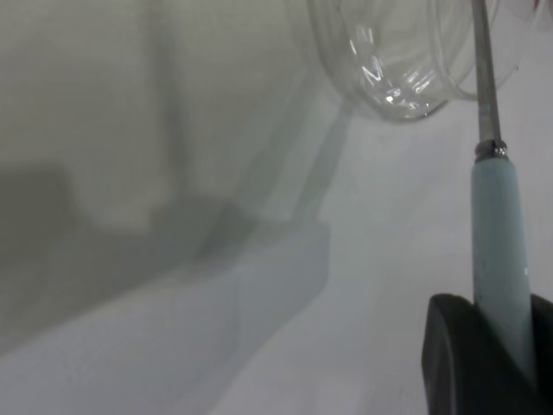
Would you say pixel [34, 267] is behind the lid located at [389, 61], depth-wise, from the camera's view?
No.
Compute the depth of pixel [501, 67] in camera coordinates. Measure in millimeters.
217 millimeters.
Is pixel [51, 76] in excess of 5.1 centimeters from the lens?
Yes.
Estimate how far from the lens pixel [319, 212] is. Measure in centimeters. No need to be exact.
15 centimeters.
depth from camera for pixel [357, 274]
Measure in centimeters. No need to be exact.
18 centimeters.
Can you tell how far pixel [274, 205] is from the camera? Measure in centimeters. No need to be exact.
14 centimeters.
